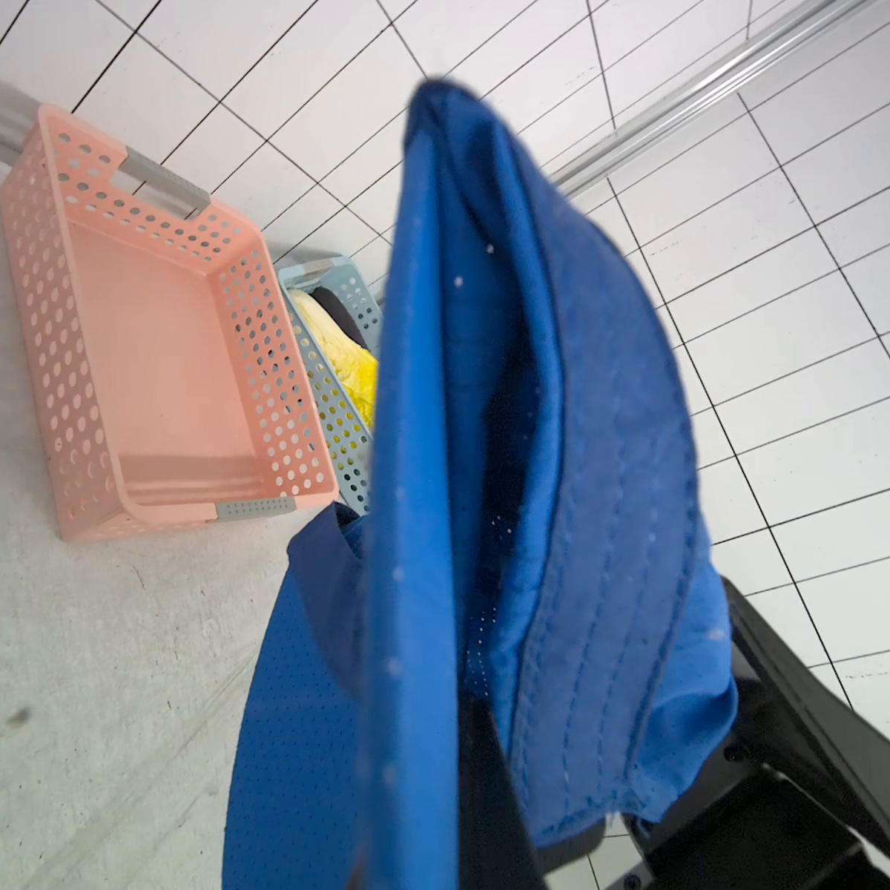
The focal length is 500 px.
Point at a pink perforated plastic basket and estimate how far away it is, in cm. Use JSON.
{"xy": [147, 346], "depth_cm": 44.8}
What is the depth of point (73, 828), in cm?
28.5
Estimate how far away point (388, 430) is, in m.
0.068
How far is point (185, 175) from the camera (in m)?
0.507
